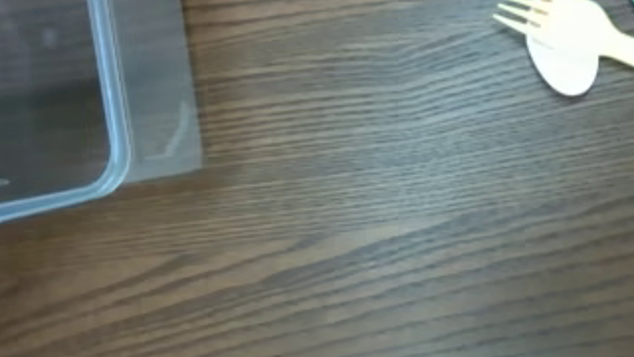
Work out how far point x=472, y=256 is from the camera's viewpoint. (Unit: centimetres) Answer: Around 32.4 cm
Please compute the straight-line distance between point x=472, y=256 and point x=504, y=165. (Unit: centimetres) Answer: Around 4.9 cm
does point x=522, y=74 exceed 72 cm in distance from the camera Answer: No
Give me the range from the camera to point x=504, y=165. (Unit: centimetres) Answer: Around 32.0 cm
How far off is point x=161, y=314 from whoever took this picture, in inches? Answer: Around 14.7 in
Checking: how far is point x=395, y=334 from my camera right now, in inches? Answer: Around 13.2 in
